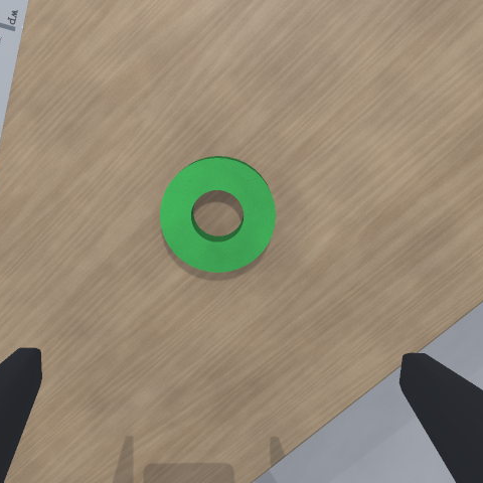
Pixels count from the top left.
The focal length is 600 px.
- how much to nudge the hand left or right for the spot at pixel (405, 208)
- 13.1 cm right.
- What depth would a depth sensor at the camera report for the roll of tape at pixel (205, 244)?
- 36.9 cm.
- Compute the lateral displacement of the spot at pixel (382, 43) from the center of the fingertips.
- 11.1 cm right.
